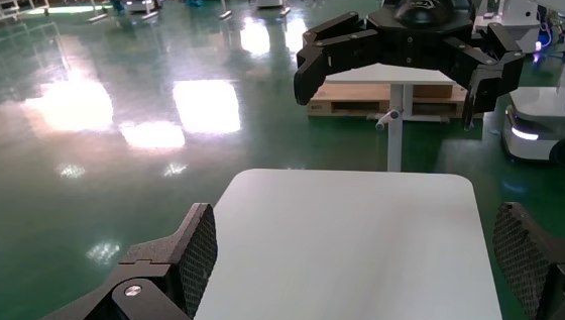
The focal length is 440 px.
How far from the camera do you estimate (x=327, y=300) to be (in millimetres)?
714

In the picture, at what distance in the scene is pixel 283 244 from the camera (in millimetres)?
834

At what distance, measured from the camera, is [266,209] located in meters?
0.931

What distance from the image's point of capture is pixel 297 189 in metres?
1.000

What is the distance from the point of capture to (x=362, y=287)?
29.07 inches

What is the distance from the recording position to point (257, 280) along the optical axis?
75.8 cm

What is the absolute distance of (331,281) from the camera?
2.470 ft
